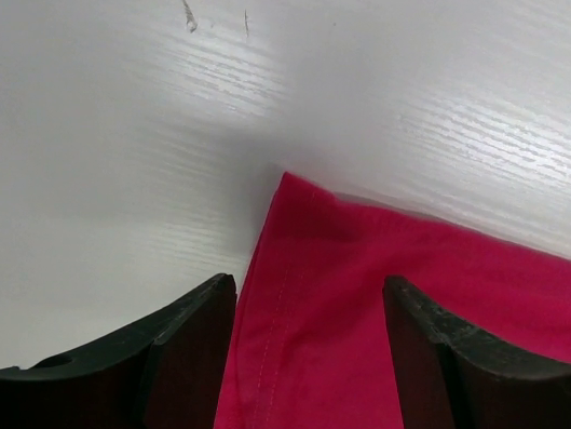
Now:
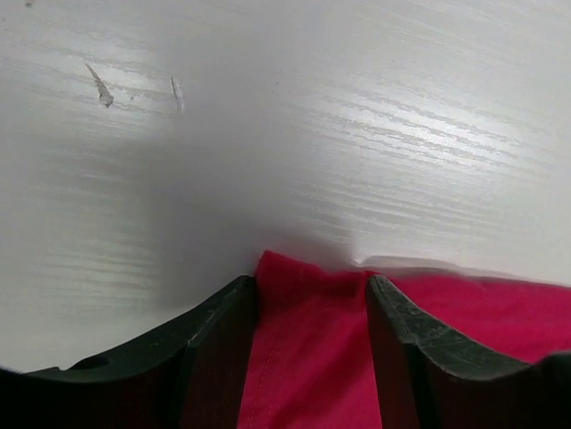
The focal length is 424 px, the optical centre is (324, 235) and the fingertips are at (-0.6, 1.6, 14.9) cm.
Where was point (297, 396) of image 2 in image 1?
[311, 319]
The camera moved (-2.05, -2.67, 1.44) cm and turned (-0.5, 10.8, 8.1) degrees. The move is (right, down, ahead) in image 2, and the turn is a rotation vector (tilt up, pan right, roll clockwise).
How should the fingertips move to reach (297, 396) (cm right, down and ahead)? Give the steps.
In image 1: (311, 319)
Lens distortion: small
With the camera's turn undone = (311, 319) rotated by (0.5, -10.8, -8.1) degrees = (242, 324)
Shift in y = 324 - 396 = -72 px
Pixels from centre = 324 - 235 = 89 px
Depth = (focal length * move down - pixels from centre * move ahead) / shift = (424 * (-2.67) - 89 * 1.44) / (-72) = (-1132.08 - 128.16) / (-72) = -1260.24 / (-72) = 17.5 cm
Right of the camera = (x - centre x) * depth / focal length = (297 - 324) * 17.5 / 424 = -1.1 cm
Down from the camera = (y - centre y) * depth / focal length = (396 - 235) * 17.5 / 424 = 6.6 cm
From the fingertips = (right, down, depth) - fingertips = (-1.1, 6.6, 17.5) - (-0.6, 1.6, 14.9) = (-0.5, 5.0, 2.6) cm
If I closed now, would that point be between the fingertips? no
